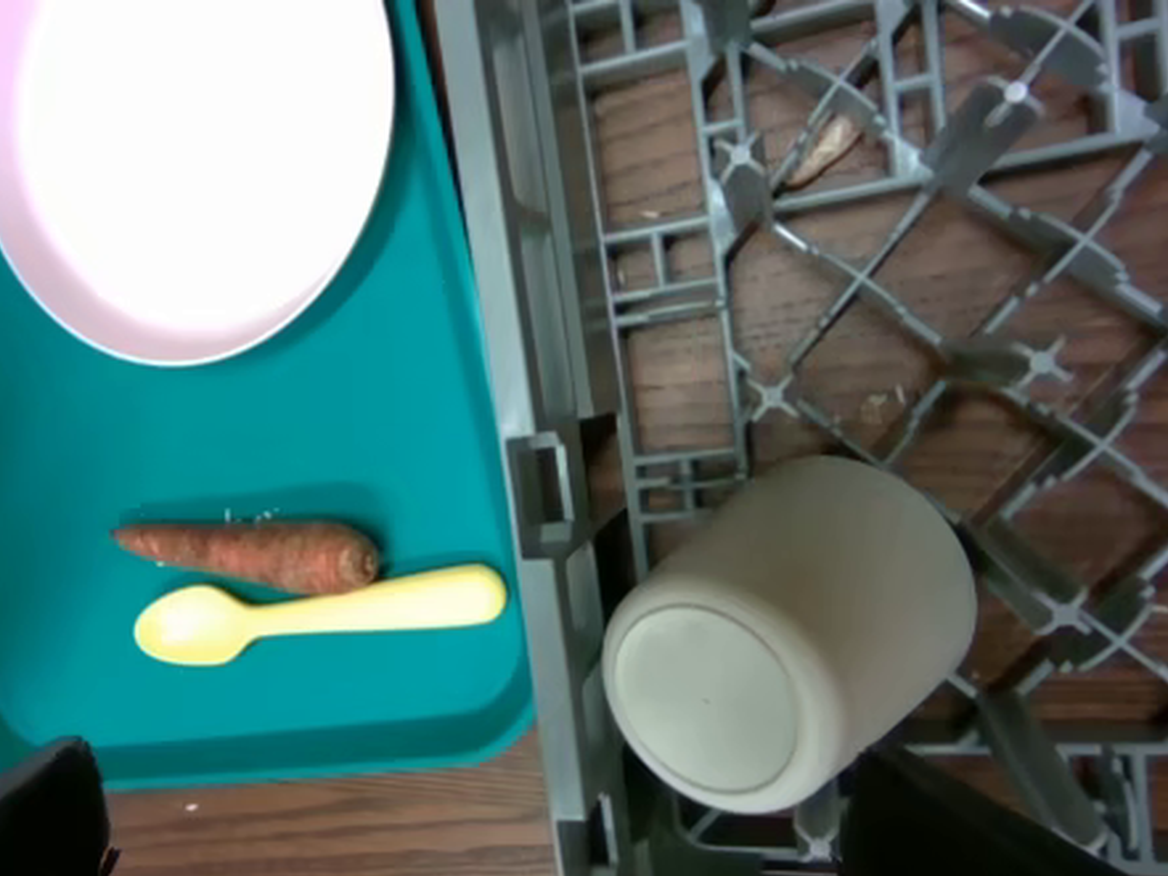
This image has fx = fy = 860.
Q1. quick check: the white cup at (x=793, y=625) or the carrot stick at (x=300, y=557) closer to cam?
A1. The white cup

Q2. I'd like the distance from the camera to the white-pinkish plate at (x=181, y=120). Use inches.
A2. Roughly 12.9 inches

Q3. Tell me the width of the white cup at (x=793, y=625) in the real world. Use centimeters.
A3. Roughly 5.7 centimeters

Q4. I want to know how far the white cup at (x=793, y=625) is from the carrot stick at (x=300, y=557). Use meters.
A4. Roughly 0.189 meters

